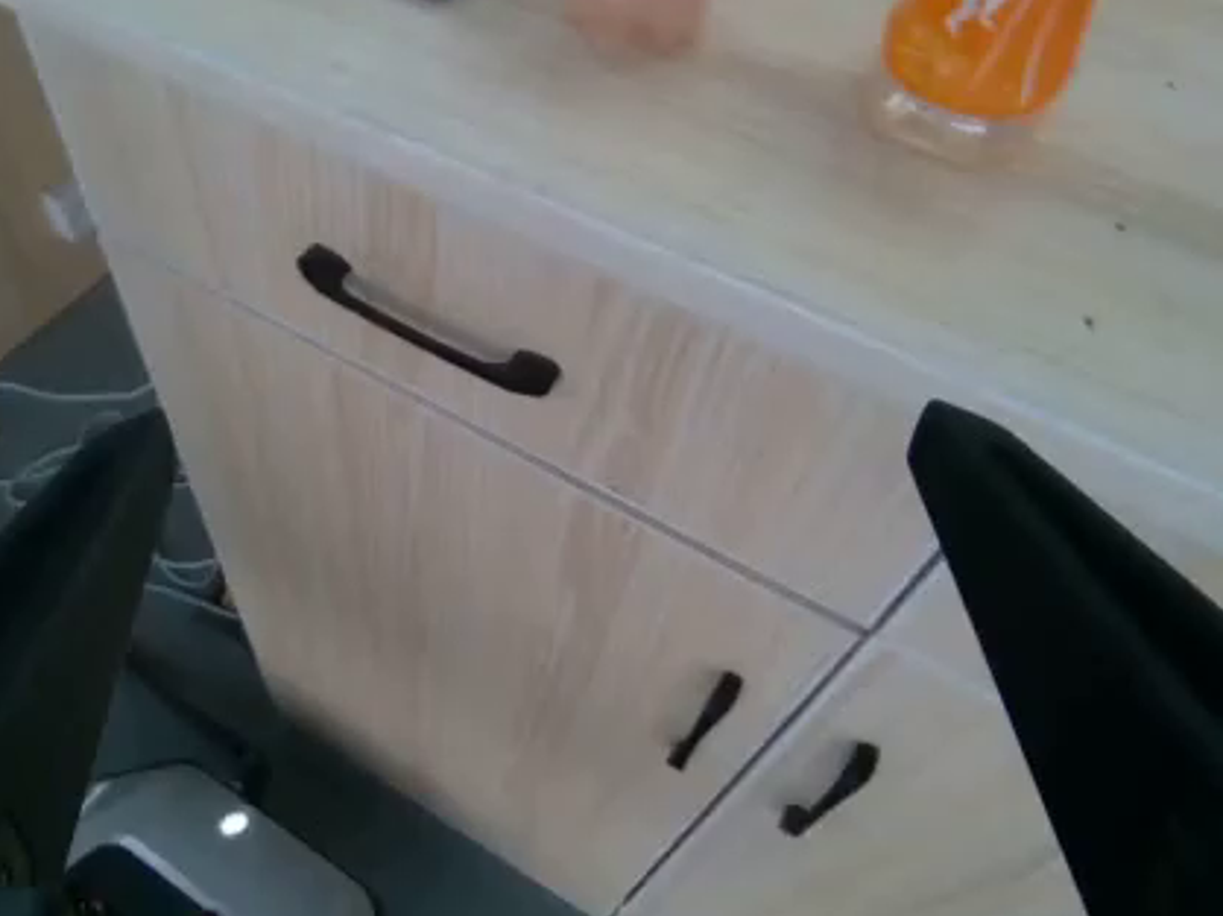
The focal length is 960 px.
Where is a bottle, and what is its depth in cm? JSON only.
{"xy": [987, 24], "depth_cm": 33.1}
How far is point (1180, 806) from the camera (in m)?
0.075
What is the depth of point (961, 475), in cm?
11.0
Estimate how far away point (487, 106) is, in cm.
36.6
